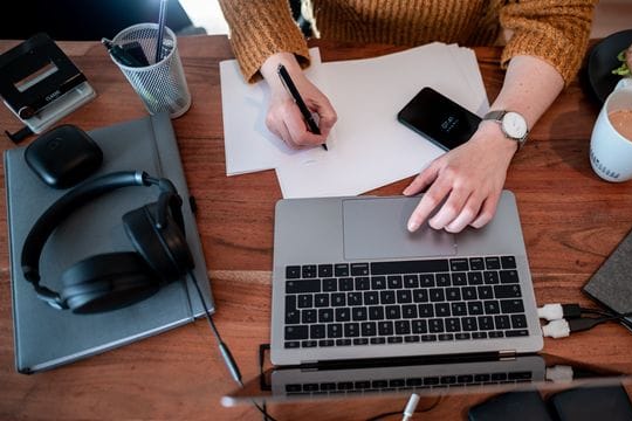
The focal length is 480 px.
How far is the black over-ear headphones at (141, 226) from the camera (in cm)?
57.5
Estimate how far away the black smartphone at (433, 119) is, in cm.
77.7
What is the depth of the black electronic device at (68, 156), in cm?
68.7
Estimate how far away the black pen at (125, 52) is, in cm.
68.3
